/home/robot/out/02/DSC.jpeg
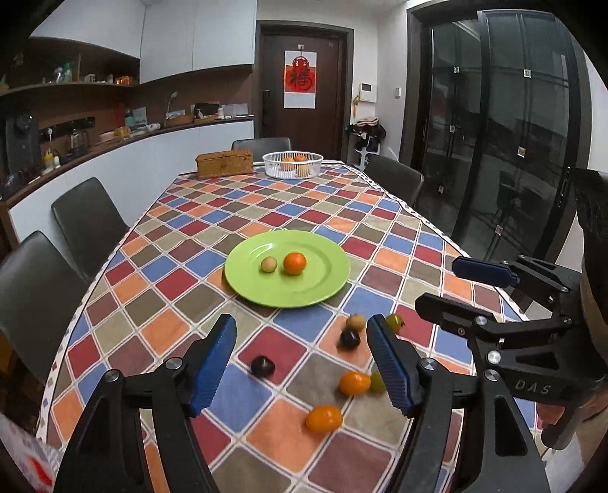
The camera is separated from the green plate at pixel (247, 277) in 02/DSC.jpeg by 0.4 m.
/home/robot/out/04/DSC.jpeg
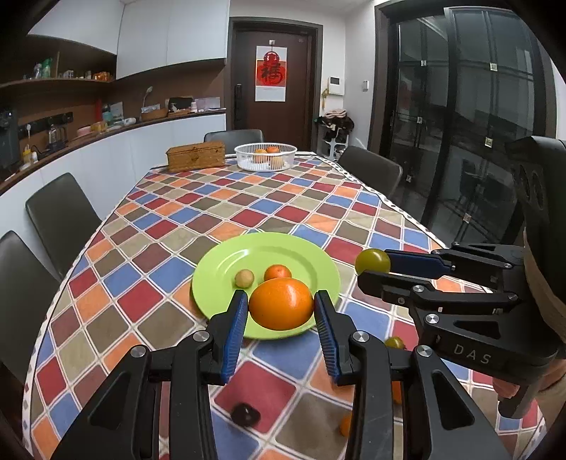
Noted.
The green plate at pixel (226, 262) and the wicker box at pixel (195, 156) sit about 0.7 m from each other.
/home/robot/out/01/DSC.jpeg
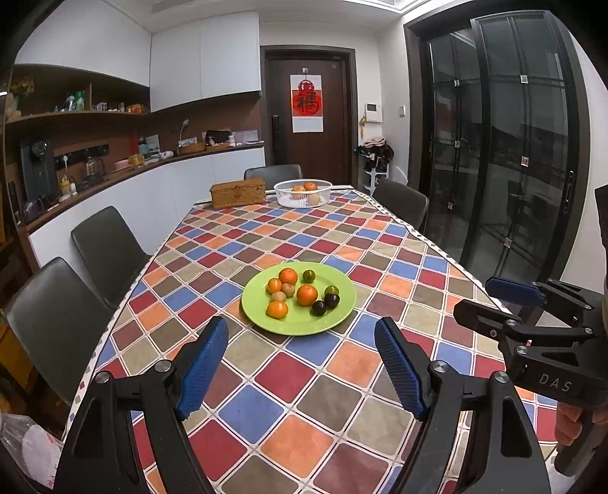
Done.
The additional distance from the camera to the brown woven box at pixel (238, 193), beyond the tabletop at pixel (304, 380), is 0.7 m.
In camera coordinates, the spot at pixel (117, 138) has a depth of 1.4 m.
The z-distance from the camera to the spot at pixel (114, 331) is 0.4 m.
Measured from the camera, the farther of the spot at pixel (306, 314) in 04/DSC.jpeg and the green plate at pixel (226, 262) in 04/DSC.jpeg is the green plate at pixel (226, 262) in 04/DSC.jpeg.
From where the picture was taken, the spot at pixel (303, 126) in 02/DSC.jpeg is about 2.2 m away.
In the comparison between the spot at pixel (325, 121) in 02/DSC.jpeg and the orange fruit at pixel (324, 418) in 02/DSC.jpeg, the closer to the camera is the orange fruit at pixel (324, 418) in 02/DSC.jpeg.
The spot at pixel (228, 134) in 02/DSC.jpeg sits 1.7 m from the camera.
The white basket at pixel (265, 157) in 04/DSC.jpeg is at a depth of 0.8 m.
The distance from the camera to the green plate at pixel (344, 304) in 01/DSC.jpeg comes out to 0.4 m.
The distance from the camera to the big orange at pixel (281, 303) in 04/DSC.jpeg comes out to 0.1 m.
